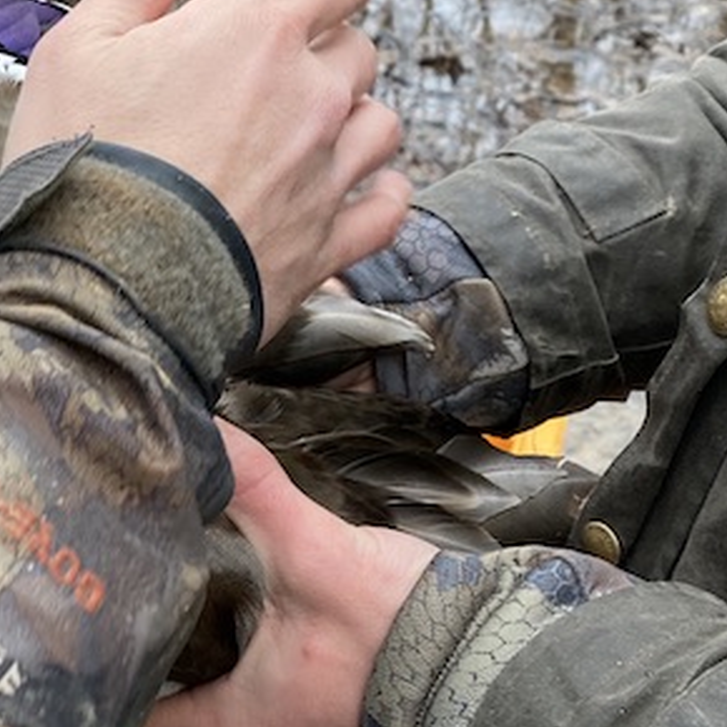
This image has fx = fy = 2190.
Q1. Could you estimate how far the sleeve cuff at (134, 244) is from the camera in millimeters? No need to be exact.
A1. 691 millimetres

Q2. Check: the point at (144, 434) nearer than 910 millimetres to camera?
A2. yep

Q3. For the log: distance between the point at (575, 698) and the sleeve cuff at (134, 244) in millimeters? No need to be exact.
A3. 214 millimetres

